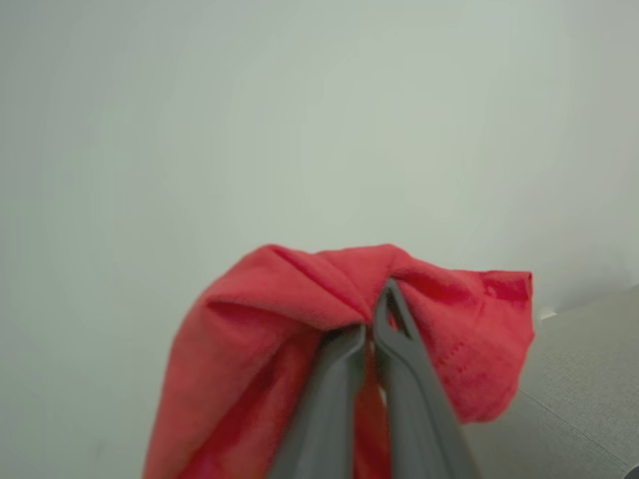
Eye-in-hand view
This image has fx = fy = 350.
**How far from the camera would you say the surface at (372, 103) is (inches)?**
About 23.8 in.

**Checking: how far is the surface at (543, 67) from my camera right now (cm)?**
Roughly 72.7 cm.

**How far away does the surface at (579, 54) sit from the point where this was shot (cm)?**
The surface at (579, 54) sits about 76.2 cm away.

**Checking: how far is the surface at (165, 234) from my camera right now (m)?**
Approximately 0.540 m.

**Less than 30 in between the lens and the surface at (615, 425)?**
Yes.

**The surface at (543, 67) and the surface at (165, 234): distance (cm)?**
Around 85.1 cm.

